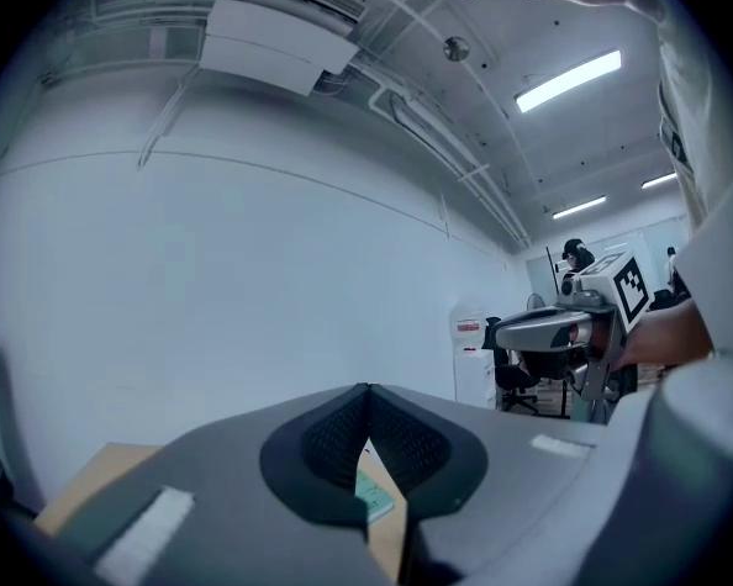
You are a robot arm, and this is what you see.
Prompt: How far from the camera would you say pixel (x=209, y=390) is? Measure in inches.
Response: 21

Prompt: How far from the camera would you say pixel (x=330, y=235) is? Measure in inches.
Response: 40

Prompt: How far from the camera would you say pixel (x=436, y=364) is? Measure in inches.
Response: 53

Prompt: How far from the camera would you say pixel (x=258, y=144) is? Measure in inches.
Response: 33

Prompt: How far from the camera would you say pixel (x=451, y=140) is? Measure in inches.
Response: 52

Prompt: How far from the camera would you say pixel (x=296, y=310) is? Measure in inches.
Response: 32

